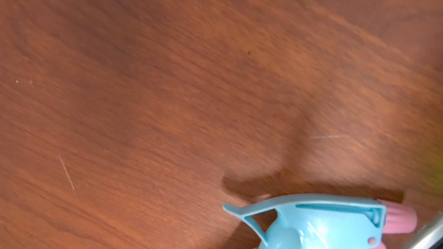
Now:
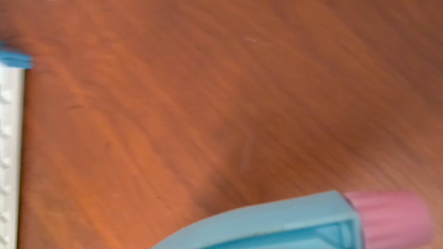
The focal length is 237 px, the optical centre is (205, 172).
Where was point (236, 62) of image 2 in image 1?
[18, 103]
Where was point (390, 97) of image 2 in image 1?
[131, 96]
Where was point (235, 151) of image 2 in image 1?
[59, 177]
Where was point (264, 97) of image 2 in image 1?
[53, 125]
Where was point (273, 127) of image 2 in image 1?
[73, 147]
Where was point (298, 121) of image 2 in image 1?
[86, 136]
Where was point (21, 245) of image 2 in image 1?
out of view
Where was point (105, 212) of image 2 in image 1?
out of view
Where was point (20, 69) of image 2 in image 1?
out of view
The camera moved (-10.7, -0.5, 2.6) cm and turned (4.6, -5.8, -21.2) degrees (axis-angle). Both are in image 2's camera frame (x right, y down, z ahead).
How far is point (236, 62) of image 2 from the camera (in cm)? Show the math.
Same point in image 1: (18, 103)
Lens distortion: small, but non-square pixels can throw off triangulation
Depth by eye ≈ 14.9 cm
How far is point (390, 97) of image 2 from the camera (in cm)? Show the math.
Same point in image 1: (131, 96)
Lens distortion: small, but non-square pixels can throw off triangulation
Depth by eye ≈ 11.9 cm
